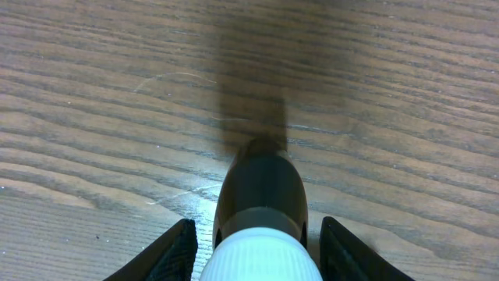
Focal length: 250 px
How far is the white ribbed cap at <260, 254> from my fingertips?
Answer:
1.4 inches from the fingertips.
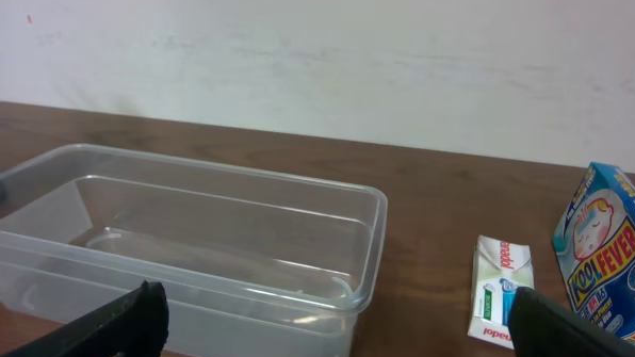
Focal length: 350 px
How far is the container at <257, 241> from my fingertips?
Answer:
10.5 inches from the fingertips.
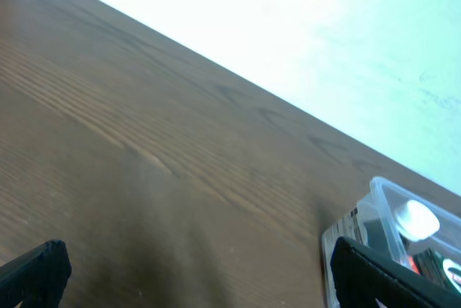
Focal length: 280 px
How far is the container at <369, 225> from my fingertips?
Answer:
9.5 inches from the fingertips.
